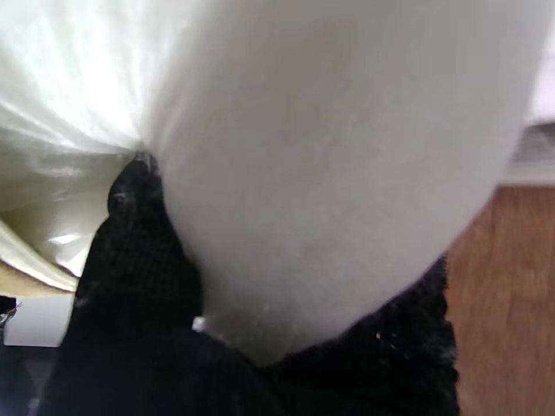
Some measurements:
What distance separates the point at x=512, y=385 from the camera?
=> In this image, the depth of the point at x=512, y=385 is roughly 32.7 cm.
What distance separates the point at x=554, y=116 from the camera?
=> In this image, the depth of the point at x=554, y=116 is roughly 33.6 cm.
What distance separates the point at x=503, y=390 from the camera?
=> In this image, the depth of the point at x=503, y=390 is roughly 33.0 cm.
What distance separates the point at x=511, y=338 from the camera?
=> In this image, the depth of the point at x=511, y=338 is roughly 34.1 cm.
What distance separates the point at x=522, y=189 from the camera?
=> In this image, the depth of the point at x=522, y=189 is roughly 37.6 cm.
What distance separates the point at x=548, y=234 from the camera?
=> In this image, the depth of the point at x=548, y=234 is roughly 35.2 cm.
